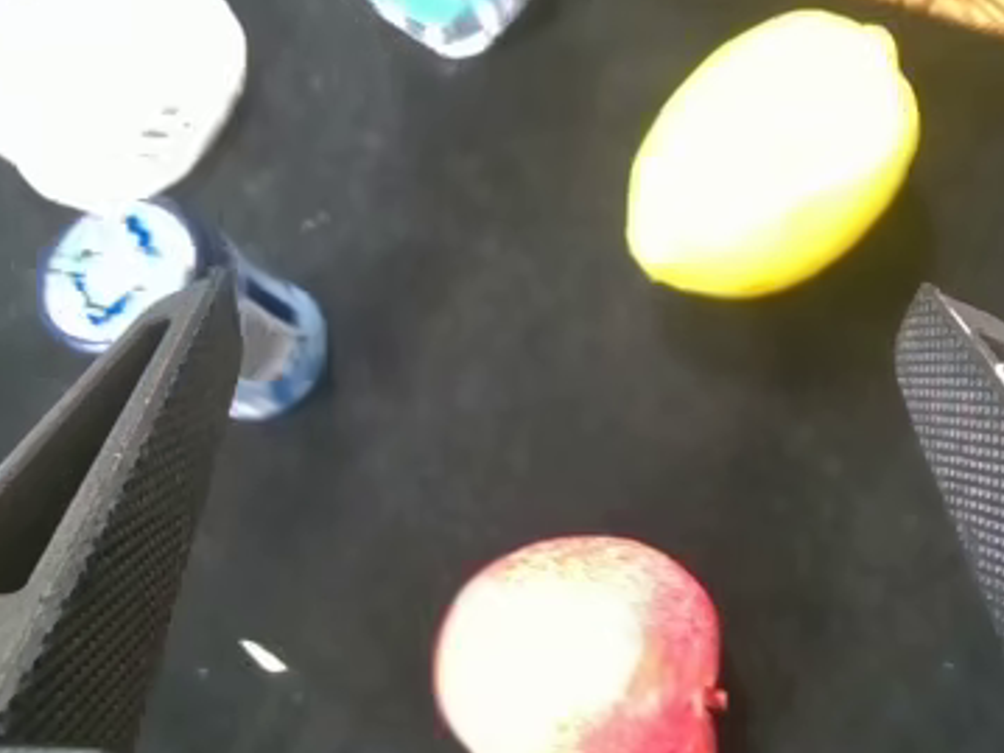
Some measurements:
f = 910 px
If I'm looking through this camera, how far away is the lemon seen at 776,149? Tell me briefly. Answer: Estimated at 23 centimetres.
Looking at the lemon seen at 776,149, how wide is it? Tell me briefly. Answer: Probably around 9 centimetres.
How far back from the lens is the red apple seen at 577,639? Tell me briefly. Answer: 20 centimetres.
